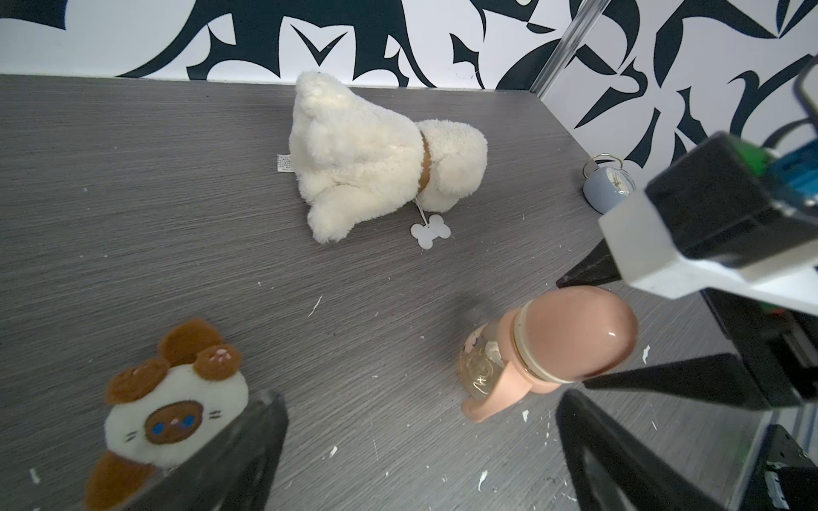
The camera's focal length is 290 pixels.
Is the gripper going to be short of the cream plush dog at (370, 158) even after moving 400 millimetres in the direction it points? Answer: No.
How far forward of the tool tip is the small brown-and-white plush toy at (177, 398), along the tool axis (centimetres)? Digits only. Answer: 6.0
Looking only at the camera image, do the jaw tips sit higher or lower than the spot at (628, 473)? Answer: Higher.
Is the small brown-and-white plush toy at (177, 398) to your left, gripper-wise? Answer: Yes.
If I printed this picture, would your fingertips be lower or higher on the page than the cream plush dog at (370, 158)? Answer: Lower.
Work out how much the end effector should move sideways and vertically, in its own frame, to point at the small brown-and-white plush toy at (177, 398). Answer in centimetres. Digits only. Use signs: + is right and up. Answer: [-15.4, -7.7]
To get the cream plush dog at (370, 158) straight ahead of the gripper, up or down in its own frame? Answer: up
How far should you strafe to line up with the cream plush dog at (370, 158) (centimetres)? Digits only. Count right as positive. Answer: -4.6
